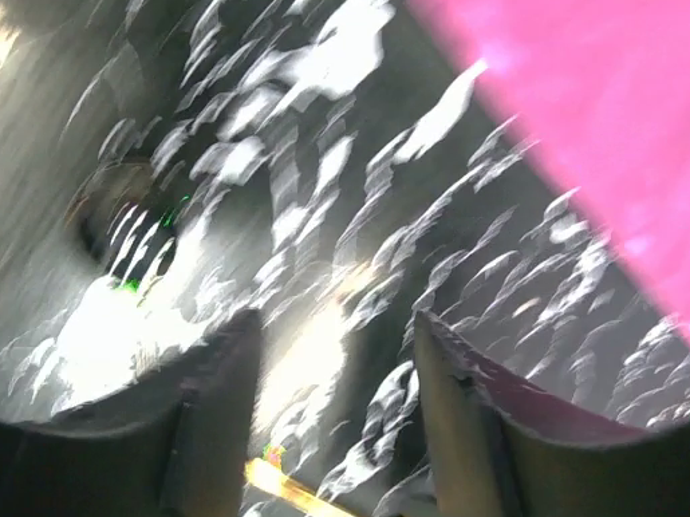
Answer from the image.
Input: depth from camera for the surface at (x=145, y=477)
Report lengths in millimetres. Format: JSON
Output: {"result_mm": 62}
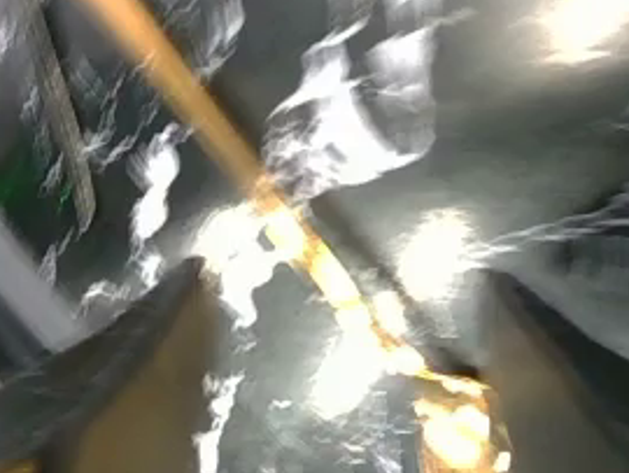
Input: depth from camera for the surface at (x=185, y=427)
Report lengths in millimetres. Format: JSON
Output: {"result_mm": 124}
